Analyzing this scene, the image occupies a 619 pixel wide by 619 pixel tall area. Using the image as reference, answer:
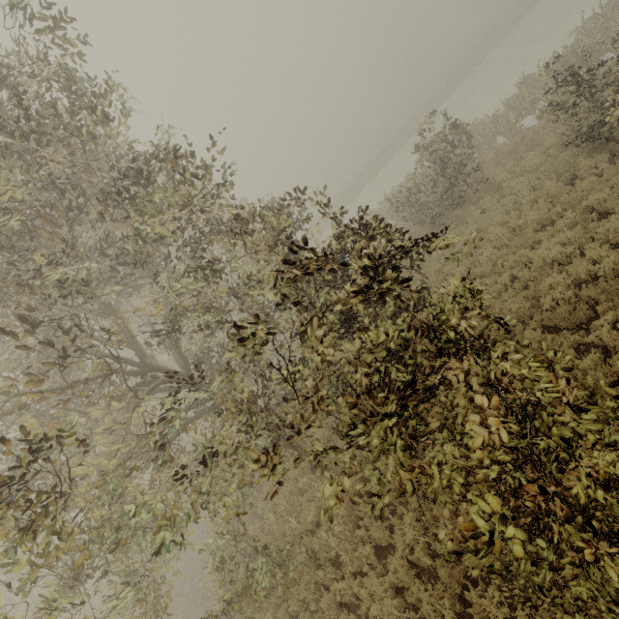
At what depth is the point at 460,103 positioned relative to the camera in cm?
3341

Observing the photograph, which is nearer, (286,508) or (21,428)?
(21,428)

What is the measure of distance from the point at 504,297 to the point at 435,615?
7502 mm

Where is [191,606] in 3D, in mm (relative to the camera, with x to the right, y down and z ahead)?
(-4117, 10420, 10844)

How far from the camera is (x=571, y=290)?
23.7 feet

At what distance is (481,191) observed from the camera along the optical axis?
14.6m

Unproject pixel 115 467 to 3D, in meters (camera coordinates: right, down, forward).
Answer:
(-2.99, 2.44, 4.78)

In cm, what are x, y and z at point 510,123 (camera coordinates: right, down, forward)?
(1002, -929, 1545)

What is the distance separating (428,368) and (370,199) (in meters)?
34.4

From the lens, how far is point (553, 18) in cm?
2814

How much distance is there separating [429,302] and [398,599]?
638 centimetres

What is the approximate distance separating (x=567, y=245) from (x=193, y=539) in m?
18.0

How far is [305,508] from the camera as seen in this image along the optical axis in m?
9.56

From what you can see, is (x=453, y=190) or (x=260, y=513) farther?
(x=453, y=190)

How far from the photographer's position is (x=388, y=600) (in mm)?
5867

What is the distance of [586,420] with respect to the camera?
2.00 m

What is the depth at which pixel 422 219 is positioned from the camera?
50.4 feet

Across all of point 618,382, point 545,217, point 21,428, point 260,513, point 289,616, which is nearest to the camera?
point 618,382

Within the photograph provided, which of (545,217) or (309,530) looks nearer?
(309,530)

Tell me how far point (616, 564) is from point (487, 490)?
34.1 inches

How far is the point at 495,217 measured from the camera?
1203 centimetres

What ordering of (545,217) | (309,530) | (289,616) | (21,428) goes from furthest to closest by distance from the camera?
(545,217) → (309,530) → (289,616) → (21,428)
